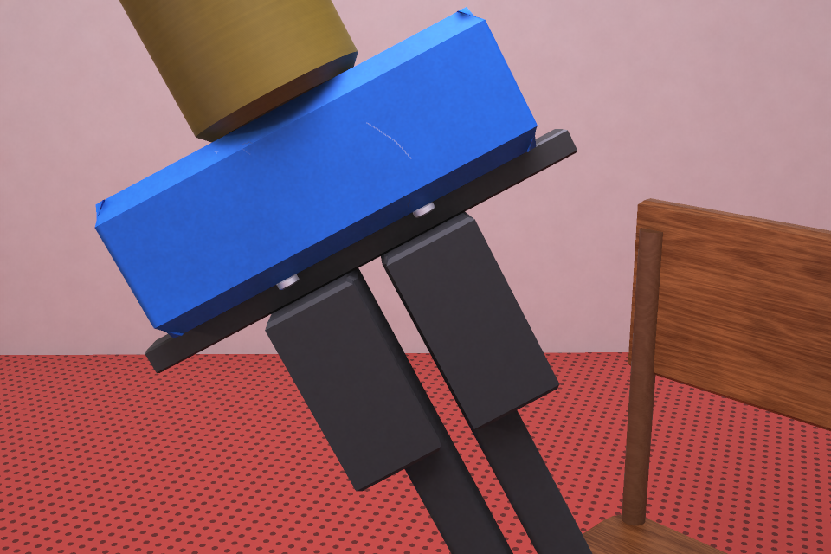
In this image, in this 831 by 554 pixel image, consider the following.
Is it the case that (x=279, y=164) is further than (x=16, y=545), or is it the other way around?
(x=16, y=545)

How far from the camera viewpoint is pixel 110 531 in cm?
200.8

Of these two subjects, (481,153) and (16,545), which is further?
(16,545)

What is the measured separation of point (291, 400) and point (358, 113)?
8.020 feet

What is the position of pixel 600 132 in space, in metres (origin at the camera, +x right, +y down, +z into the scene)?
(0.510, -0.400, 2.709)

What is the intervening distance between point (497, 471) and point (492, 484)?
1.998m

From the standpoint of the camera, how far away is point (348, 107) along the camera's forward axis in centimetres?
20.8

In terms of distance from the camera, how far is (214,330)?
22.3 centimetres

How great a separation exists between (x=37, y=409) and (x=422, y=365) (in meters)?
1.045

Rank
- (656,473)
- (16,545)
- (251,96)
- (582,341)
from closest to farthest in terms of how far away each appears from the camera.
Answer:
(251,96)
(16,545)
(656,473)
(582,341)

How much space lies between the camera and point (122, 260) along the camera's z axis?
211 mm

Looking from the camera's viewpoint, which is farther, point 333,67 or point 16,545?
point 16,545

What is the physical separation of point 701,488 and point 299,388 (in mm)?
2087

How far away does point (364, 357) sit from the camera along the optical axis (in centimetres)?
21.5

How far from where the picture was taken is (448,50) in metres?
0.208

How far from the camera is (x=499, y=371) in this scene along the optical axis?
217 millimetres

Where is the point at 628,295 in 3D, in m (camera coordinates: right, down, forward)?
(0.620, 0.054, 2.852)

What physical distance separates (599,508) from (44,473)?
1248mm

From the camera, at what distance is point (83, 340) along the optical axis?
9.557 feet

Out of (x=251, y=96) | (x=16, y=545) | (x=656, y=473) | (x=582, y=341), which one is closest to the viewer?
(x=251, y=96)

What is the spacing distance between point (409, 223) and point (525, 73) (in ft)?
8.260

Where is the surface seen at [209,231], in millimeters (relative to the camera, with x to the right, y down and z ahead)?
(-44, -10, 211)

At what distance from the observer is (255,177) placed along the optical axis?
0.210 m
